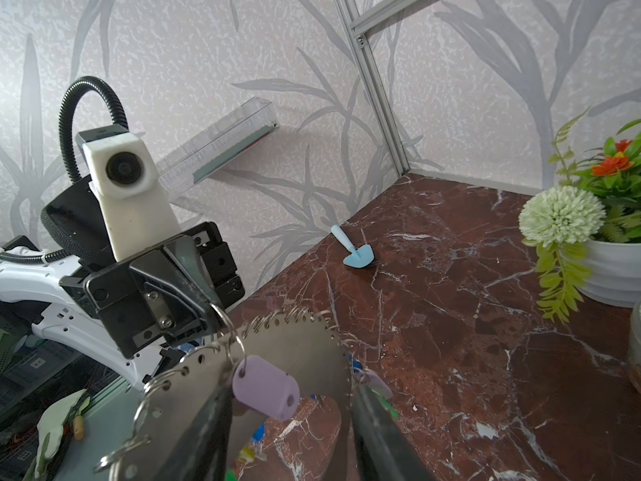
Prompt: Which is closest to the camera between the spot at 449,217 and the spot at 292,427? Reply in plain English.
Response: The spot at 292,427 is closer to the camera.

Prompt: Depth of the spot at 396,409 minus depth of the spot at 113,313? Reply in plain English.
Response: Approximately 8.7 inches.

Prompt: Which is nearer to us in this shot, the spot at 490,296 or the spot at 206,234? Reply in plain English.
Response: The spot at 206,234, by the look of it.

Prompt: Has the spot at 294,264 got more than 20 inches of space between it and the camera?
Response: yes

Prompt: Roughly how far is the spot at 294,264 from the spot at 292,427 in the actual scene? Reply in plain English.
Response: It comes to 16.1 inches.

